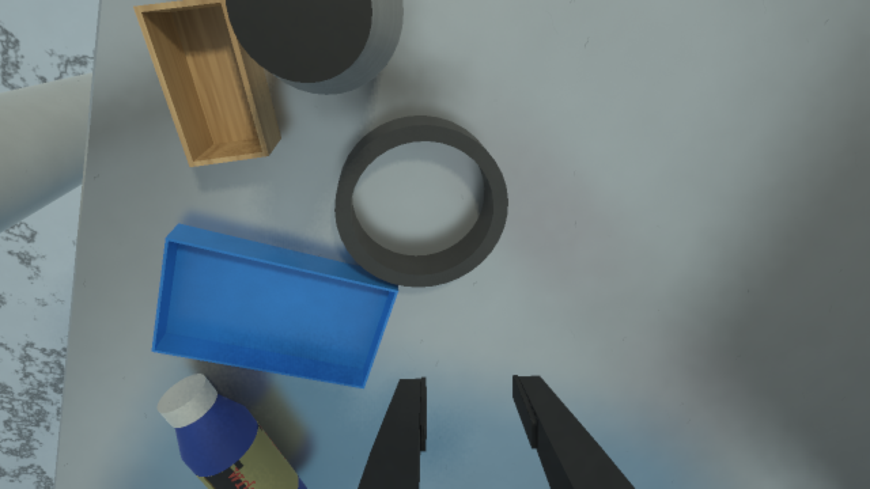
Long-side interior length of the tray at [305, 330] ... 12.3 centimetres
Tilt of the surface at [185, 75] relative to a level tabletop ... 88 deg
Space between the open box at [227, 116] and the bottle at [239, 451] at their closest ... 13.9 centimetres
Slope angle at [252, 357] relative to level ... 90 deg
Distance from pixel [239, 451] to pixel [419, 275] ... 15.7 centimetres
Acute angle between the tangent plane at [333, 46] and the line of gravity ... 90 deg
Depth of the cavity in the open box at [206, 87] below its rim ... 3.2 centimetres
